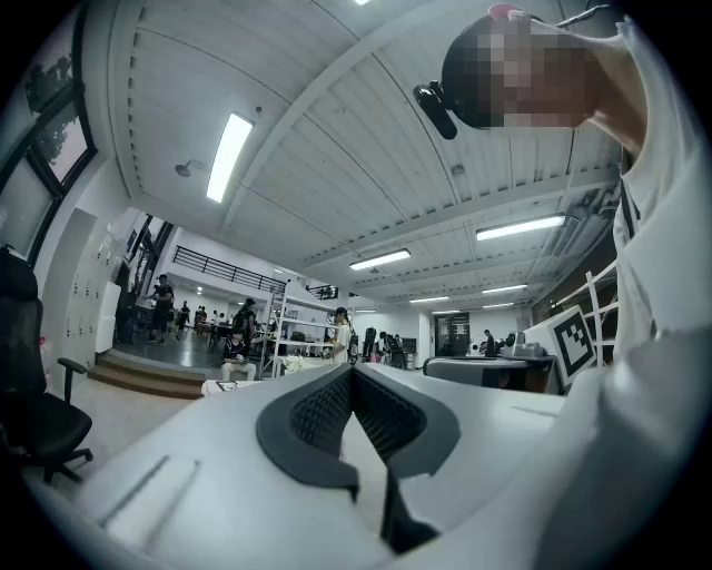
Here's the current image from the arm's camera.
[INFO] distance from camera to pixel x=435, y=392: 2.5 inches
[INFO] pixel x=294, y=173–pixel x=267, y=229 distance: 56.3 inches
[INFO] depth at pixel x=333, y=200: 81.9 inches
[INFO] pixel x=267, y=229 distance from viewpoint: 108.6 inches
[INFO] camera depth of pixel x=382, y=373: 3.7 inches
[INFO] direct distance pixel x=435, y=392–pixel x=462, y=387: 0.5 inches
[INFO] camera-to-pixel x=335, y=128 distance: 46.4 inches
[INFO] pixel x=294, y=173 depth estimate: 65.2 inches
